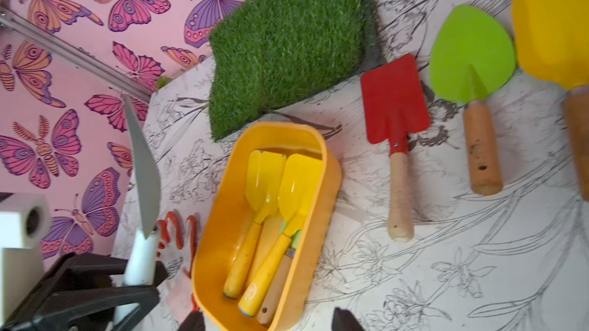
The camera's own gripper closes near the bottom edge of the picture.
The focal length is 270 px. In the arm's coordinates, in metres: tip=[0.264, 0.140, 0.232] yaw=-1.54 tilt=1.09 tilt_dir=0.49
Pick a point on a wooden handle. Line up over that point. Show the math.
Wooden handle: pixel (486, 184)
Spot straight below the gripper: (428, 321)
Gap right in the picture ≈ 0.072 m
Gap up in the picture ≈ 0.094 m
Picture right, in the arm's axes = (cos(yaw), sin(yaw)) = (cos(-1.54), sin(-1.54)) = (0.031, -1.000)
Picture up, in the arm's axes = (-sin(yaw), cos(yaw)) = (1.000, 0.031)
Move = gap right × picture right + gap up × picture up = 0.072 × (0.031, -1.000) + 0.094 × (1.000, 0.031) = (0.096, -0.069) m
Target = tip + move = (0.264, 0.140) + (0.096, -0.069) = (0.360, 0.071) m
Length of the move = √(0.096² + (-0.069)²) = 0.118 m
Lined up before moving (within 0.02 m)? 0.118 ≥ 0.02, so no
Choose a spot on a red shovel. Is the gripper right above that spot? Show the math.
Red shovel: pixel (392, 93)
Spot straight below the gripper: (428, 321)
Gap right in the picture ≈ 0.017 m (as if seen from straight overhead; perspective puts the point's pixel left of the landing spot)
Gap up in the picture ≈ 0.224 m
Picture right, in the arm's axes = (cos(yaw), sin(yaw)) = (cos(-1.54), sin(-1.54)) = (0.031, -1.000)
Picture up, in the arm's axes = (-sin(yaw), cos(yaw)) = (1.000, 0.031)
Move = gap right × picture right + gap up × picture up = 0.017 × (0.031, -1.000) + 0.224 × (1.000, 0.031) = (0.225, -0.010) m
Target = tip + move = (0.264, 0.140) + (0.225, -0.010) = (0.489, 0.130) m
Length of the move = √(0.225² + (-0.010)²) = 0.225 m
Lined up (within 0.02 m)? 0.225 ≥ 0.02, so no
